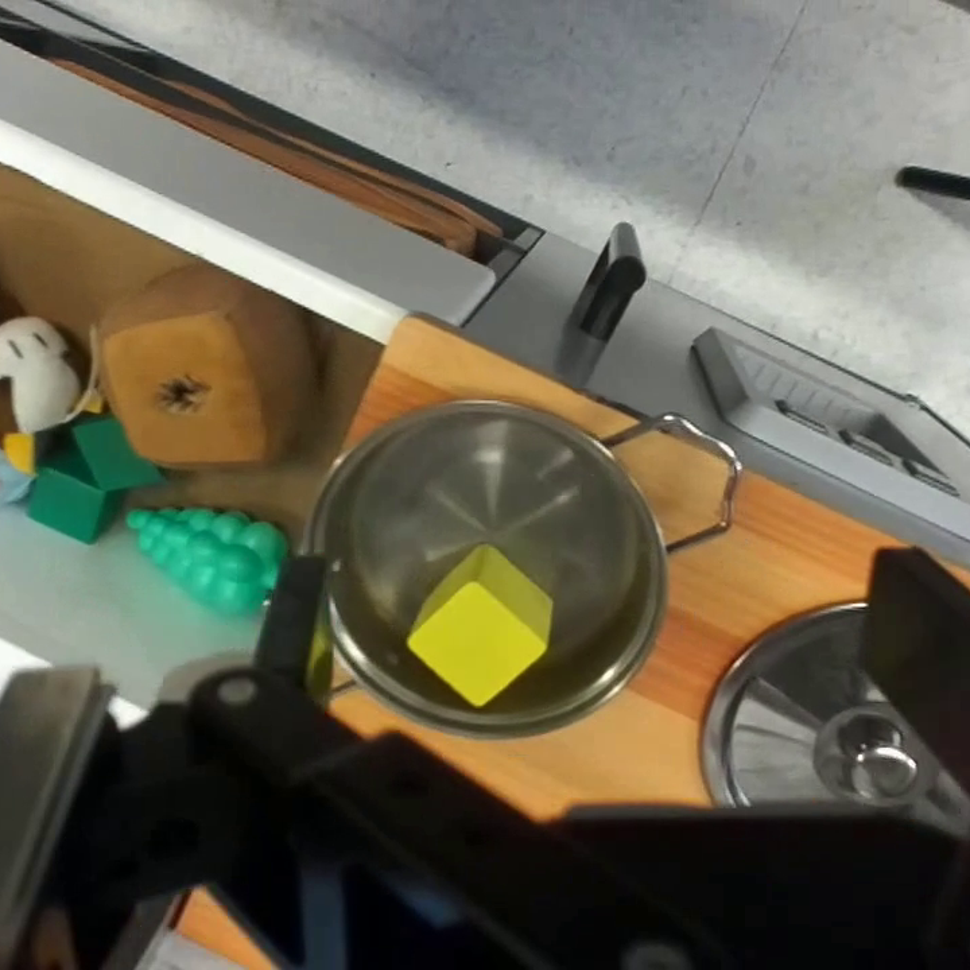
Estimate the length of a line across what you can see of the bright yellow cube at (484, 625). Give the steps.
Physical size ≈ 3.9 cm
Edges: (437, 678), (528, 578)
Apparent size = √((528 − 437)² + (678 − 578)²) = 135 px
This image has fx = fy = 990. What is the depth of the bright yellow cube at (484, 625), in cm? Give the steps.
Distance = focal length × physical size ÷ apparent size = 990 × 3.9 ÷ 135 = 28.6 cm
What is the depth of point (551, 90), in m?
0.776
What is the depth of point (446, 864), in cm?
7.9
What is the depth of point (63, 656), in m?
0.351
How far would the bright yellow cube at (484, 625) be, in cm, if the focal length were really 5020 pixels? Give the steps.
Distance = focal length × physical size ÷ apparent size = 5020 × 3.9 ÷ 135 = 145.0 cm
